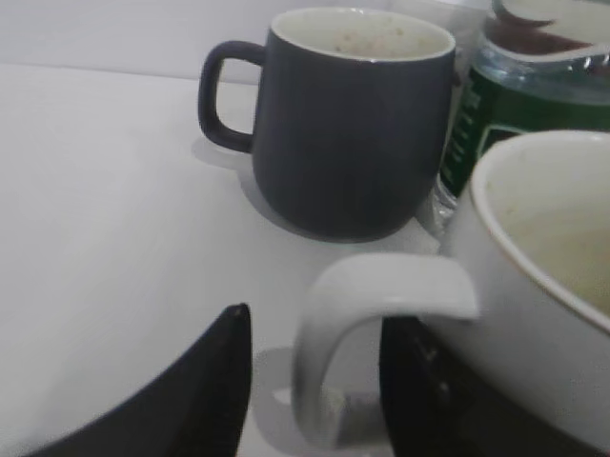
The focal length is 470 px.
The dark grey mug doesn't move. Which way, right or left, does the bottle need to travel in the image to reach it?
Left.
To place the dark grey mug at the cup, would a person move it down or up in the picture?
Down.
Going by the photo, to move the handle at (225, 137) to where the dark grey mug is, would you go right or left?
Right.
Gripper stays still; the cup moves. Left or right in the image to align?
Left.
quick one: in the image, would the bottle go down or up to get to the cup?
Down.
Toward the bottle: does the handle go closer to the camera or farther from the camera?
Closer.
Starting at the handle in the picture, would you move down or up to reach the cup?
Down.
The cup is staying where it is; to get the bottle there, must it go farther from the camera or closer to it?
Closer.
